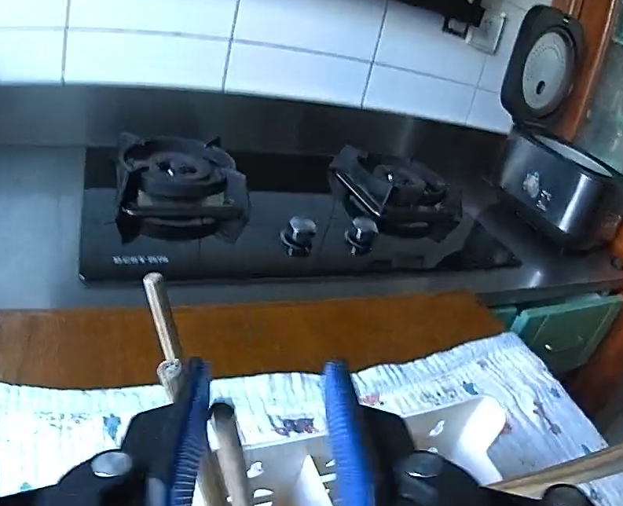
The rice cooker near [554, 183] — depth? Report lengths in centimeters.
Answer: around 93.1cm
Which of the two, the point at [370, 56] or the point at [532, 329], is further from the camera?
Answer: the point at [370, 56]
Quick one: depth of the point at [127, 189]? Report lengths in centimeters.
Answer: around 67.2cm
